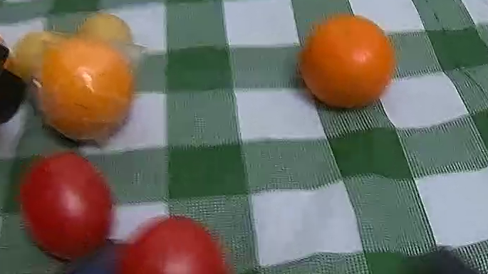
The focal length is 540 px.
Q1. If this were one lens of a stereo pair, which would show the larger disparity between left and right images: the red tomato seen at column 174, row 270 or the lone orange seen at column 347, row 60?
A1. The red tomato.

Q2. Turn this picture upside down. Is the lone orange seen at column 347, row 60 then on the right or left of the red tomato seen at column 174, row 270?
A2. Left.

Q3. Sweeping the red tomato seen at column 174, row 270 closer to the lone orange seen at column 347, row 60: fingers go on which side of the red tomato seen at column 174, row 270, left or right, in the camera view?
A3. Left.

